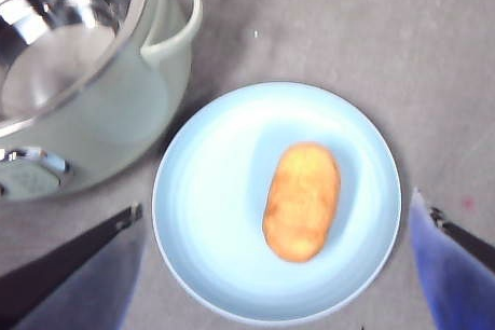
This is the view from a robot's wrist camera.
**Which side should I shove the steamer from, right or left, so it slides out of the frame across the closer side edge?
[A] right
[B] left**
A

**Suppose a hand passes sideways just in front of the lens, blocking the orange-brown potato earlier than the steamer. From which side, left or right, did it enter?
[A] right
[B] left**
A

